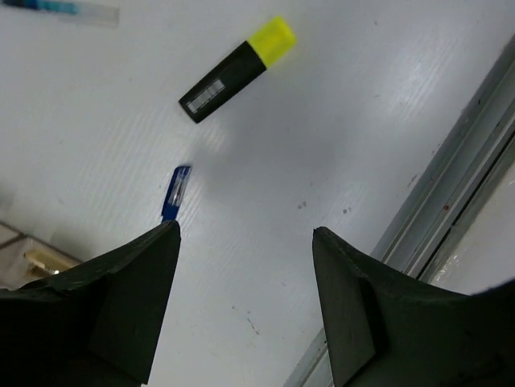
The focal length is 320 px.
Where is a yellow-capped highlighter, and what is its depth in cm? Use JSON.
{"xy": [260, 52], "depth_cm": 24.5}
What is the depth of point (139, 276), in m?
0.101
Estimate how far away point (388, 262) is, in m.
0.305
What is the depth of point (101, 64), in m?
0.253
